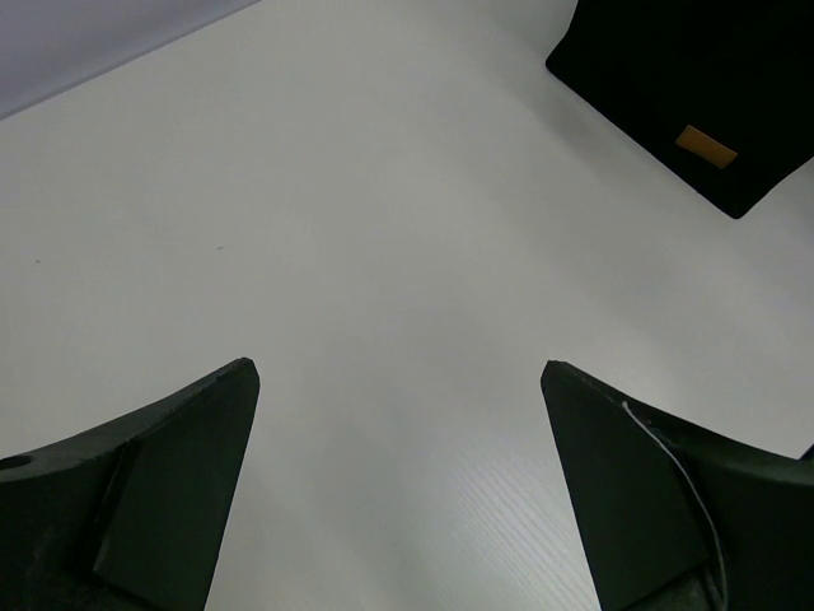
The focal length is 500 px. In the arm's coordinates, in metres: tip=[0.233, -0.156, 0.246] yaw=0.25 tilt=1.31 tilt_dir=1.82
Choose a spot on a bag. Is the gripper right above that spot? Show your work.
Bag: pixel (662, 64)
Spot straight below the gripper: (405, 476)
Error right in the picture ~ 0.218 m
Error up in the picture ~ 0.330 m
Picture right, in the arm's axes = (cos(yaw), sin(yaw)) = (cos(0.25), sin(0.25)) = (0.969, 0.247)
Picture up, in the arm's axes = (-sin(yaw), cos(yaw)) = (-0.247, 0.969)
Move = error right * picture right + error up * picture up = 0.218 * (0.969, 0.247) + 0.330 * (-0.247, 0.969) = (0.130, 0.374) m
New position = tip + move = (0.233, -0.156) + (0.130, 0.374) = (0.363, 0.218) m
Distance to move = sqrt(0.130**2 + 0.374**2) = 0.396 m
Lined up (within 0.02 m)? 0.396 >= 0.02, so no
